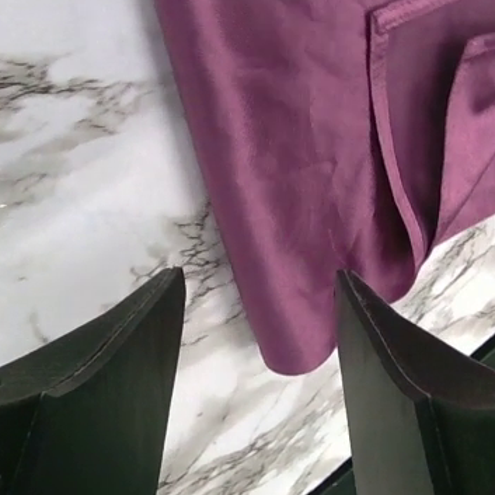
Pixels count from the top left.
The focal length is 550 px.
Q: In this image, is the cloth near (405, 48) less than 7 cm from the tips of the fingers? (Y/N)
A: N
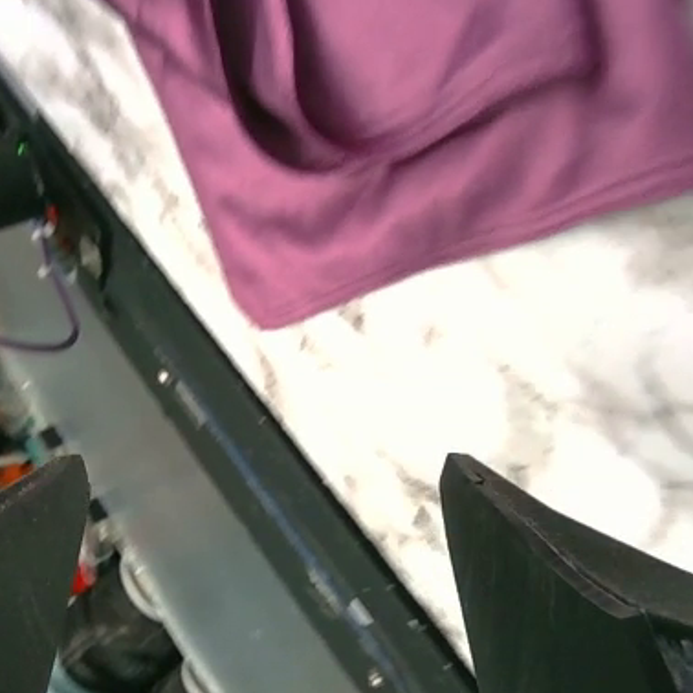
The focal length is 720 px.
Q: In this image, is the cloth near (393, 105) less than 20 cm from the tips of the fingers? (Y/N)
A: Y
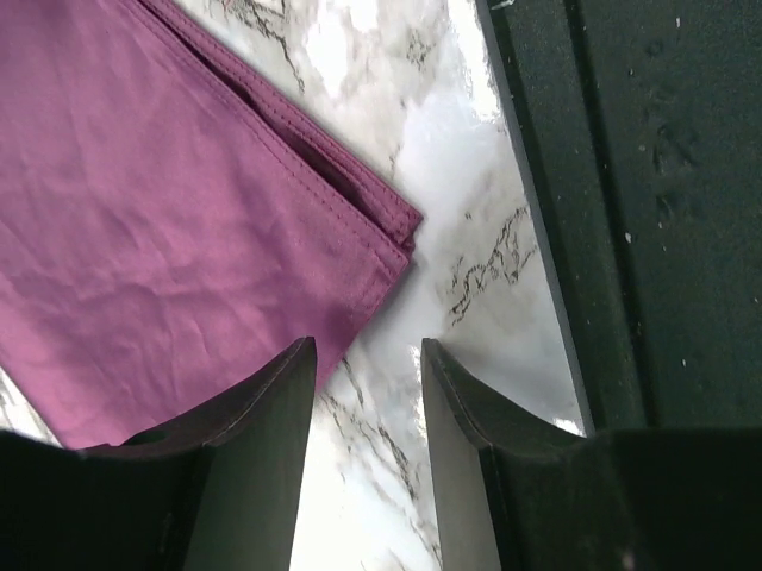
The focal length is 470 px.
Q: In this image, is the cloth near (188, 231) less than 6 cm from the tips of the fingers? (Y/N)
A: N
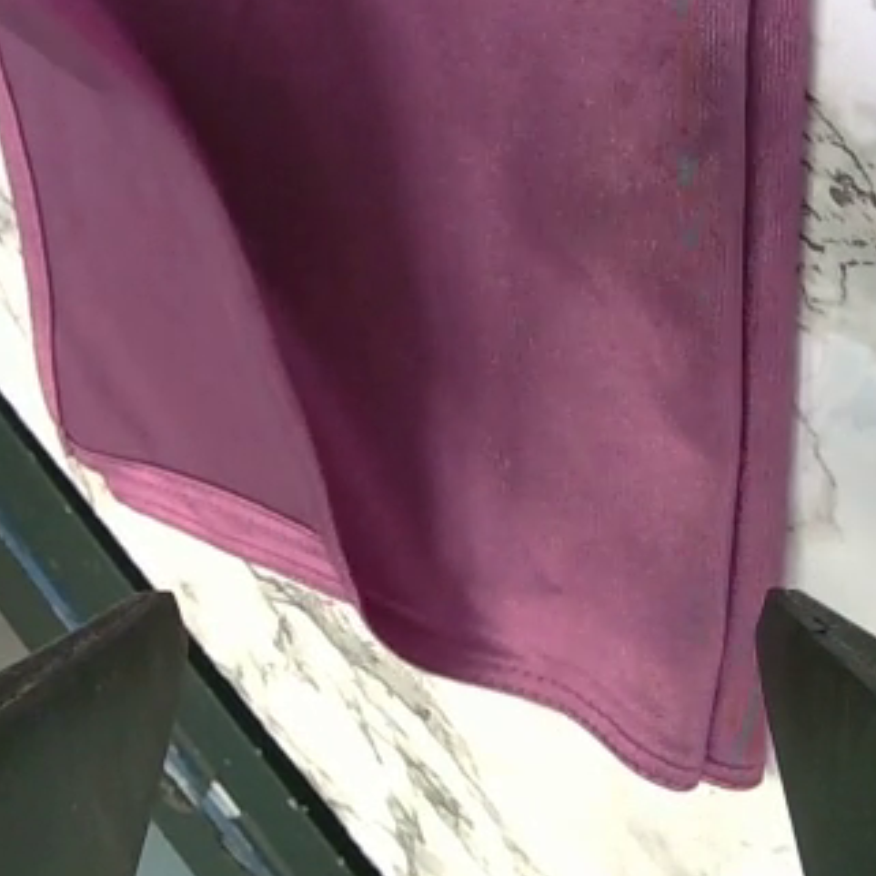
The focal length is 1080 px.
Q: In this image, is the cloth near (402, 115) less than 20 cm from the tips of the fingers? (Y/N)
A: Y
